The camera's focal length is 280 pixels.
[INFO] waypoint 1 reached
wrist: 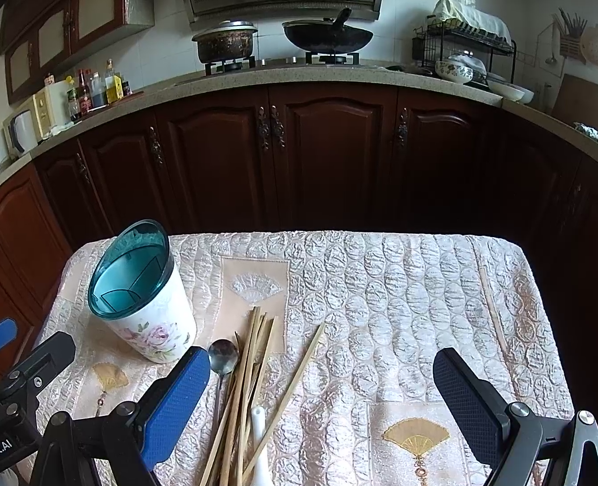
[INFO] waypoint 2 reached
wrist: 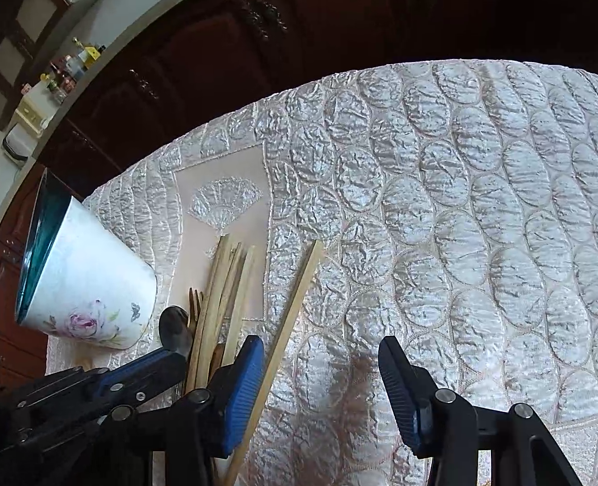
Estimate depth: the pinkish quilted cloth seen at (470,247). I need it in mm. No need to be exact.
131 mm
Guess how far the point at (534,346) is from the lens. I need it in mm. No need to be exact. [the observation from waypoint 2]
92 mm
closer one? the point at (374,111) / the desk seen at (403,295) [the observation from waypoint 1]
The desk seen at (403,295)
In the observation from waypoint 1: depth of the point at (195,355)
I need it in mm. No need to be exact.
99 mm
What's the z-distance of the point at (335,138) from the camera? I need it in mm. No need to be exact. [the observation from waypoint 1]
843 mm
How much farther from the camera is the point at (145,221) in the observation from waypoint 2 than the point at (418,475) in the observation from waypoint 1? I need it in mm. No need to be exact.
81 mm
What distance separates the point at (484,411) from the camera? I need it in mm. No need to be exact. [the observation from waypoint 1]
56 mm
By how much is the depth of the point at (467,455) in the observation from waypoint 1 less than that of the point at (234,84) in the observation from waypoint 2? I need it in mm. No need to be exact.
522 mm
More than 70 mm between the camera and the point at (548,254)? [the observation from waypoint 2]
Yes
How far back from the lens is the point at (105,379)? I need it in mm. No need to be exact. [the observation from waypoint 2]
101 mm
